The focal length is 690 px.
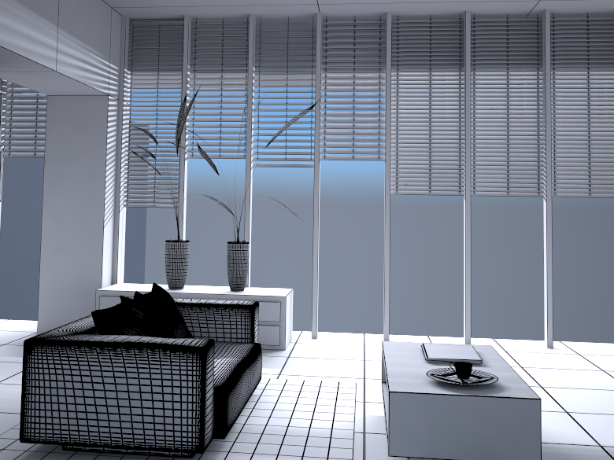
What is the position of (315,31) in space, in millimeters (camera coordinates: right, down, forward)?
(82, -1916, 6541)

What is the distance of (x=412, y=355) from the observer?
395 centimetres

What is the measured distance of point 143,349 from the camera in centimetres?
326

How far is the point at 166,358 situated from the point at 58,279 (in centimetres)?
359

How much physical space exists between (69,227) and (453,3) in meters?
4.07

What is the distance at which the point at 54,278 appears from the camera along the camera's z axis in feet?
21.1

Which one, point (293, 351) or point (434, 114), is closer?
point (293, 351)

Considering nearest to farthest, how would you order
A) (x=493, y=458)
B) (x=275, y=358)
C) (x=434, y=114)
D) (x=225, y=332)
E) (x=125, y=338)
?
(x=493, y=458) < (x=125, y=338) < (x=225, y=332) < (x=275, y=358) < (x=434, y=114)

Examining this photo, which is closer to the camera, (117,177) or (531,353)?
(531,353)

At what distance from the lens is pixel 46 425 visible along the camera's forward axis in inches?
130

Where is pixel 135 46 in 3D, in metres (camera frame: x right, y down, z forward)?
(-1.70, -1.82, 6.71)

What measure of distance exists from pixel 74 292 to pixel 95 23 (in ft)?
8.06

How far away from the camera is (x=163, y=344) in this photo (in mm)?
3258

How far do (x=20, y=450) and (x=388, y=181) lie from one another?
3.99 meters

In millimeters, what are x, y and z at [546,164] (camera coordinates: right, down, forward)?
(2158, -594, 6302)

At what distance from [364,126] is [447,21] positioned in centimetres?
127

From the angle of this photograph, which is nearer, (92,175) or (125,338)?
(125,338)

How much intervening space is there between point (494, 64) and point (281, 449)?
4.36 metres

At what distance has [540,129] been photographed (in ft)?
21.1

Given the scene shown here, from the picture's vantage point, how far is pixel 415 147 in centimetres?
650

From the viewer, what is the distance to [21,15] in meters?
4.65

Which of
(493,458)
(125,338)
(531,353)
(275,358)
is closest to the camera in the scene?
(493,458)

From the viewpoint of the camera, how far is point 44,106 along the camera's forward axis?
685 cm
